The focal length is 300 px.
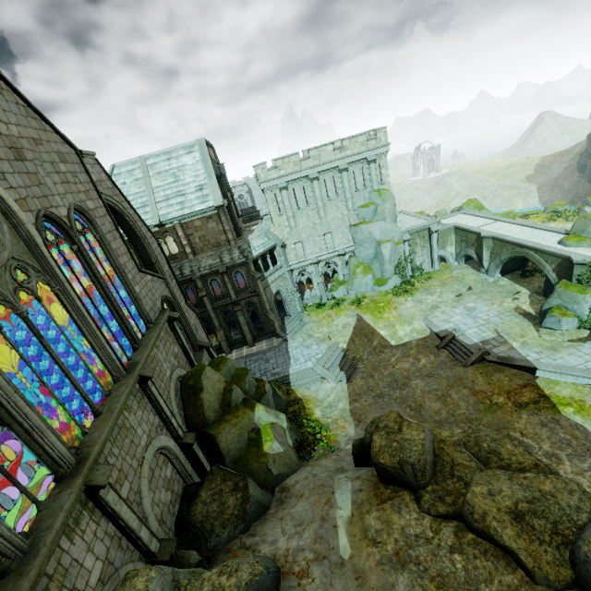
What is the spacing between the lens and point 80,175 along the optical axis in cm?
1431

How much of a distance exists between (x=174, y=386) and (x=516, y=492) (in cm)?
1586

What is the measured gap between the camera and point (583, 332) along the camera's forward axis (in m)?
22.0

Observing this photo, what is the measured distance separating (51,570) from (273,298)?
26.0m

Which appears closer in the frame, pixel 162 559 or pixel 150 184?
pixel 162 559

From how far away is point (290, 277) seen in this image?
110 ft

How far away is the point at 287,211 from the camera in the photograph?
31234mm

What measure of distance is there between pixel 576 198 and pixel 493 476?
76726 millimetres

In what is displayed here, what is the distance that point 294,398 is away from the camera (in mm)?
24234

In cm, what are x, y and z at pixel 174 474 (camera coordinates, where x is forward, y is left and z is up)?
(1408, 574, -851)

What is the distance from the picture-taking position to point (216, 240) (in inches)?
1134

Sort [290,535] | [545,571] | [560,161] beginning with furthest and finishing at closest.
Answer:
1. [560,161]
2. [290,535]
3. [545,571]

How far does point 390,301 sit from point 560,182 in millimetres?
63105

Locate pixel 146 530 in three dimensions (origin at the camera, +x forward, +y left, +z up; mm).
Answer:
(10219, 5157, -8127)

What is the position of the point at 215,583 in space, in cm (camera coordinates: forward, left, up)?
(830, 224, -808)

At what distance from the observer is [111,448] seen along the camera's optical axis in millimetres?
10258

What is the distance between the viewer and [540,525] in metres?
8.51

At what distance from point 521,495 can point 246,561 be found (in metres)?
8.58

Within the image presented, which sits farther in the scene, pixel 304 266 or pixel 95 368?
pixel 304 266

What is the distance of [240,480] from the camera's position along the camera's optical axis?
12852mm

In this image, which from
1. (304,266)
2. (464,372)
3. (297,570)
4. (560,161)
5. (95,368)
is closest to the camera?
(297,570)

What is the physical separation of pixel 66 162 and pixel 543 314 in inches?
1318

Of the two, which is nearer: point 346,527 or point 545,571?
point 545,571
